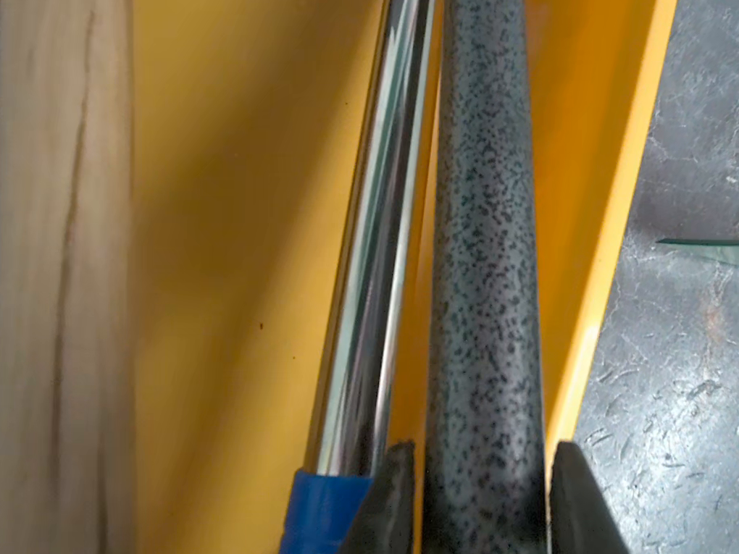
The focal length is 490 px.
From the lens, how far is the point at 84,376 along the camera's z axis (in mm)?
108

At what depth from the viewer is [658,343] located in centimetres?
19.9

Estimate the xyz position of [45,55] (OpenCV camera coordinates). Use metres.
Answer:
(-0.059, -0.040, 0.103)

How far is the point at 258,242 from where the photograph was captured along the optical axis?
0.630ft

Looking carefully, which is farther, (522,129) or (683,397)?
(683,397)

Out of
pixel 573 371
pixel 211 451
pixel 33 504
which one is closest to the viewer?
pixel 33 504

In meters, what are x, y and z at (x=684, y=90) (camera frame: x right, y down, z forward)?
(0.153, -0.085, 0.202)

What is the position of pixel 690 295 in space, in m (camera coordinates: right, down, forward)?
(0.146, 0.009, 0.199)

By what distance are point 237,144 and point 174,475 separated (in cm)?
10.8

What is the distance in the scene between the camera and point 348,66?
0.194 meters

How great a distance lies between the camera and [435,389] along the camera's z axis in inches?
3.42

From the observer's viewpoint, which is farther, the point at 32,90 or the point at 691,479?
the point at 691,479

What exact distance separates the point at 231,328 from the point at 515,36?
136 mm

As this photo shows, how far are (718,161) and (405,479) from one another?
8.59 inches

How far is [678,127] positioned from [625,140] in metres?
0.110

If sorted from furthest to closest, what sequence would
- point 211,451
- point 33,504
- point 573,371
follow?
point 211,451
point 573,371
point 33,504

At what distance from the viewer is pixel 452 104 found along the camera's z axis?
10.5 cm

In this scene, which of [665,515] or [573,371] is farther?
[665,515]

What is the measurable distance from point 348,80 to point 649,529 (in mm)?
214

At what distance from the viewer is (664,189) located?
0.658ft

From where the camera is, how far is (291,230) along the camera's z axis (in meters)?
0.192

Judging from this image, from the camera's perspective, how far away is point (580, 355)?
0.125 metres
